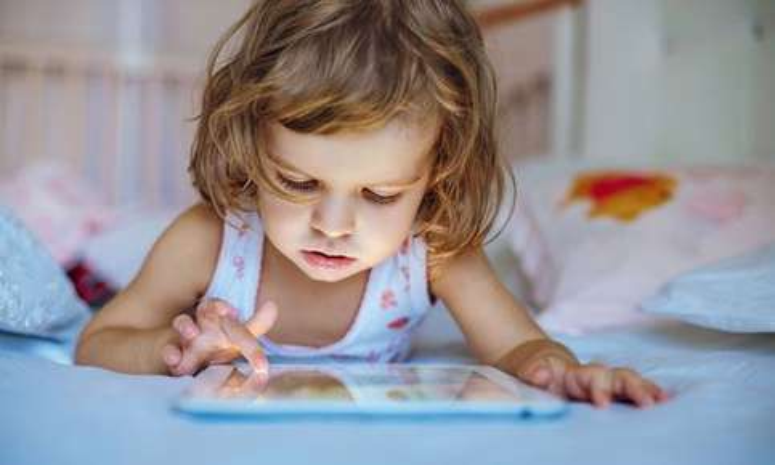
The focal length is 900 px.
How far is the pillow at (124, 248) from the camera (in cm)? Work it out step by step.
Edges: (176, 210), (119, 288)
Real span: about 14.9 cm
Span in the image = sqrt((176 - 119)^2 + (288 - 210)^2) = 97 px
Distance = focal length * real span / span in the image = 900 * 14.9 / 97 = 138.2 cm
